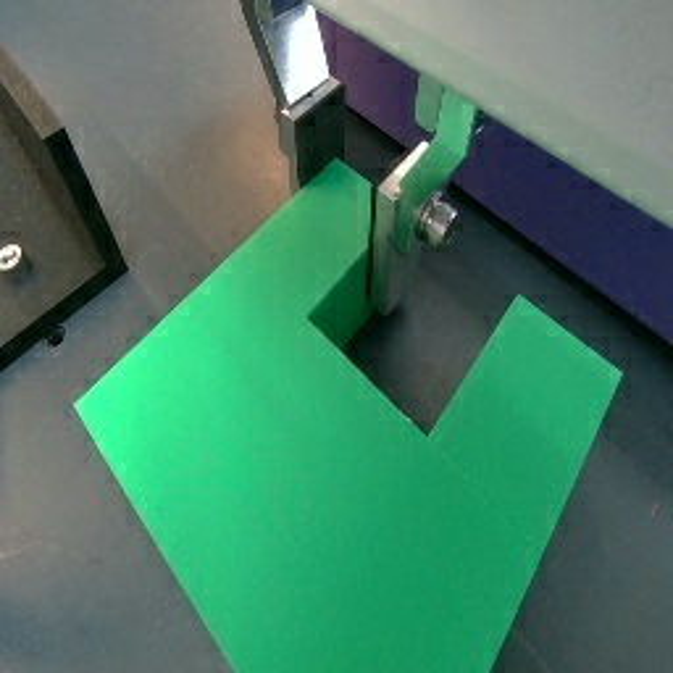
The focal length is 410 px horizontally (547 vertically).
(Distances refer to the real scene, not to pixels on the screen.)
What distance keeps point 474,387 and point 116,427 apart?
0.097 metres

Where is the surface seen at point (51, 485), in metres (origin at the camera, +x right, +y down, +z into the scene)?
(-0.086, 0.035, 0.126)

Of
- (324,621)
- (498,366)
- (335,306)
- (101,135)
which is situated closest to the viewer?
(324,621)

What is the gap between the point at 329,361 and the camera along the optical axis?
117 mm

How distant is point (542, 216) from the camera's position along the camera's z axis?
0.152 metres

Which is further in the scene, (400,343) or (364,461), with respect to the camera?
(400,343)

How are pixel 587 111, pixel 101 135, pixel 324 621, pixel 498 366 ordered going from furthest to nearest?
pixel 101 135 > pixel 498 366 > pixel 324 621 > pixel 587 111

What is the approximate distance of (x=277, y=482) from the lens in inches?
4.00

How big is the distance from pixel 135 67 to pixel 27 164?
0.255 ft

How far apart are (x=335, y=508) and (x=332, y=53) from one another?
16.4cm

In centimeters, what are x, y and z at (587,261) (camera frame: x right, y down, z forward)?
(9.3, -2.0, 14.6)

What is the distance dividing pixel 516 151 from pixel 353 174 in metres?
0.059

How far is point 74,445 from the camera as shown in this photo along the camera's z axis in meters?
0.131

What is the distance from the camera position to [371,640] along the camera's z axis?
8.6 cm

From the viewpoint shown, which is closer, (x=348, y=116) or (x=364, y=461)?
(x=364, y=461)

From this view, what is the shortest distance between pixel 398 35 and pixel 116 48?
23.2 centimetres

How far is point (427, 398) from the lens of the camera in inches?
5.38

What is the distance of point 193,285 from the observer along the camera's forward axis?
16.0 cm

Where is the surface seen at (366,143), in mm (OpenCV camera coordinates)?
(18, -69, 196)

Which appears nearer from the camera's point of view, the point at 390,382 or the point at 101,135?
the point at 390,382

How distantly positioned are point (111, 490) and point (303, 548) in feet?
0.221

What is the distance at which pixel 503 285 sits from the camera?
6.17 inches

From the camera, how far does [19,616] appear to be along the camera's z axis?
110 mm
